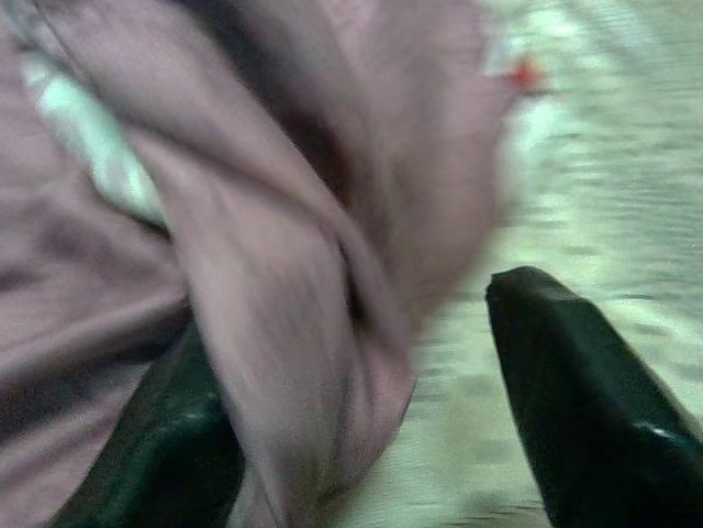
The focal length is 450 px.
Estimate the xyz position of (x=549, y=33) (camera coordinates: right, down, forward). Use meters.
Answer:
(0.126, -0.146, 0.286)

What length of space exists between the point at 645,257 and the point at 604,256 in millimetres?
18

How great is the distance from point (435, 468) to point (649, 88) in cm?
25.7

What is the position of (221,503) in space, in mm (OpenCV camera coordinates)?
(-19, 35, 66)

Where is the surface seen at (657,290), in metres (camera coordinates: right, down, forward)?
(0.120, 0.011, 0.177)

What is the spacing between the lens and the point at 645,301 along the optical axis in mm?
173

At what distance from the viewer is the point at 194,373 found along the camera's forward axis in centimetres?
6.2

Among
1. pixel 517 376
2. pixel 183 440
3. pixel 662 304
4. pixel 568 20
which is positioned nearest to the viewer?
pixel 183 440

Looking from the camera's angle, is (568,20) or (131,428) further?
(568,20)

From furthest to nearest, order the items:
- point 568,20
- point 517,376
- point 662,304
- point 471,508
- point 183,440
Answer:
1. point 568,20
2. point 662,304
3. point 471,508
4. point 517,376
5. point 183,440

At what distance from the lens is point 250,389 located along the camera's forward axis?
6.1cm

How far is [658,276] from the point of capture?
7.12 inches

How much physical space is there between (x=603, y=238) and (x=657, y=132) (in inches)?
3.73

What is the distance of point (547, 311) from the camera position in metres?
0.075

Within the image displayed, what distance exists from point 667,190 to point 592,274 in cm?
7.5

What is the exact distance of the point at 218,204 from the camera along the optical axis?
70mm

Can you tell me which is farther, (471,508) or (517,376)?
(471,508)

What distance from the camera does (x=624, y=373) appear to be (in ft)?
0.204

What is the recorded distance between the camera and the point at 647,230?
19.6 cm

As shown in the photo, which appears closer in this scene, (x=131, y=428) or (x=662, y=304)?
(x=131, y=428)

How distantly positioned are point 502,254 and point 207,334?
0.136m

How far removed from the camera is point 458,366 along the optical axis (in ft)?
0.458
